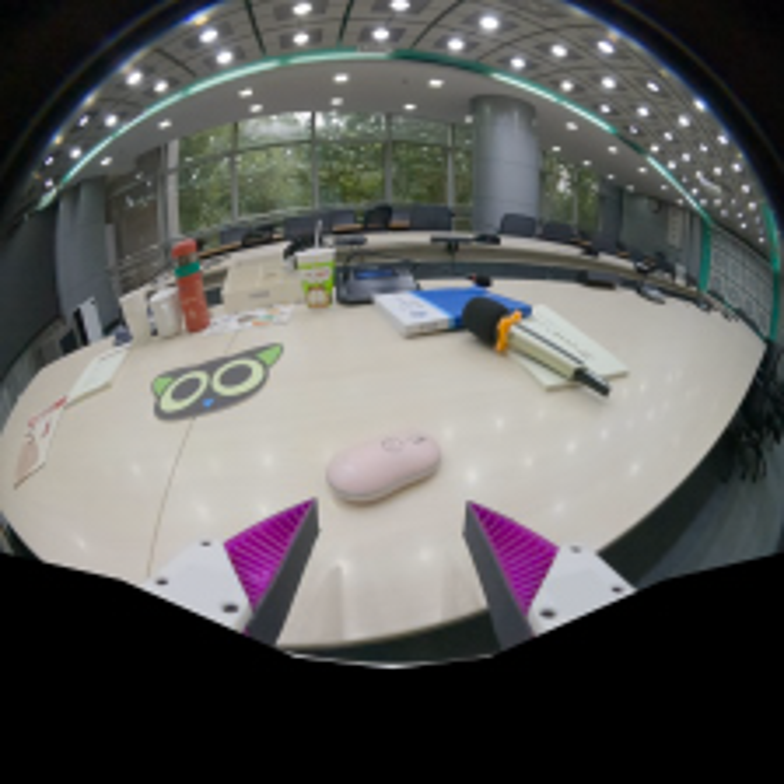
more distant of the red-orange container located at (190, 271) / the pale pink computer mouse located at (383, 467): red-orange container
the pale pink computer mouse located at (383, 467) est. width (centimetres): 4.6
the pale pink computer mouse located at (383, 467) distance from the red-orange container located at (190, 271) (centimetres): 63.0
